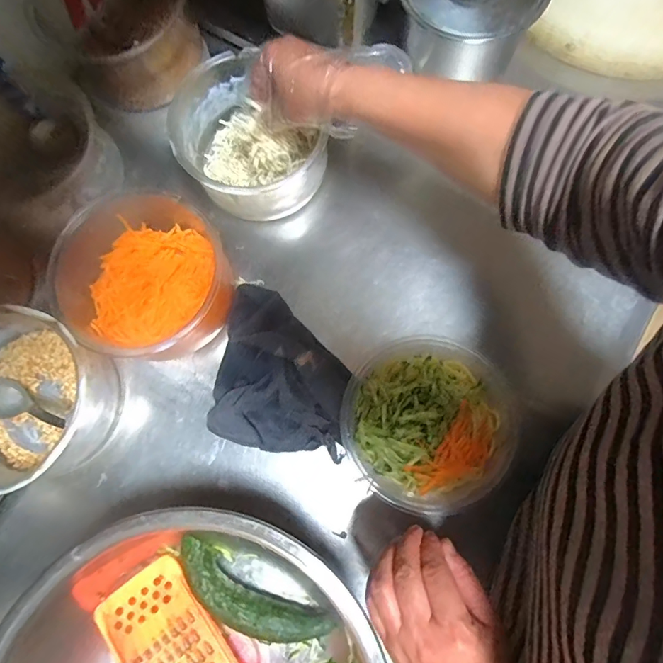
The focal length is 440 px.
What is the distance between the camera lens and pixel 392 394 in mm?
429

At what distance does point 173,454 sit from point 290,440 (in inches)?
5.46

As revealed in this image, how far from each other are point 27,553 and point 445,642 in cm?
47.2

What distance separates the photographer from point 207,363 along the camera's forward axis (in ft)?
1.706

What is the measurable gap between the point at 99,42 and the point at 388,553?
2.337 feet

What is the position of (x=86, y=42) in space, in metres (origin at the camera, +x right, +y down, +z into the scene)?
(-0.325, -0.384, 0.584)

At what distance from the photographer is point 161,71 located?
1.885ft

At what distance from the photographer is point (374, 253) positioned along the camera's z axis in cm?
53.6

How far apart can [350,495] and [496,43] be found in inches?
20.99

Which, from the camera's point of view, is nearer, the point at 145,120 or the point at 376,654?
the point at 376,654

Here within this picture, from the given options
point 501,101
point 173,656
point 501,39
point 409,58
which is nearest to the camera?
point 501,101

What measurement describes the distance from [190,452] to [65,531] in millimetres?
172

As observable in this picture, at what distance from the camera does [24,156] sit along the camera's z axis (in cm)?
56.9

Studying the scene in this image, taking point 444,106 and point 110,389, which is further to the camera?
point 110,389

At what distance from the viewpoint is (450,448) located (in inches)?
16.72

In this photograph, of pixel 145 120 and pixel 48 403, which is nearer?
pixel 48 403

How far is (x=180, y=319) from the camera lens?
0.497m

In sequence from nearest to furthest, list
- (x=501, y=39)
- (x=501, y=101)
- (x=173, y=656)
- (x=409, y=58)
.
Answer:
(x=501, y=101) < (x=173, y=656) < (x=501, y=39) < (x=409, y=58)

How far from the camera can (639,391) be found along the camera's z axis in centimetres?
23.9

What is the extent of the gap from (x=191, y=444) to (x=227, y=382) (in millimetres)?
82

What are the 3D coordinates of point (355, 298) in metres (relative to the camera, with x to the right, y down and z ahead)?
(0.028, -0.039, 0.525)

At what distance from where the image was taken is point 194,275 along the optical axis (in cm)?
51.3

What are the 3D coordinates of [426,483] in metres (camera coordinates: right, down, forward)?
(0.091, 0.147, 0.426)
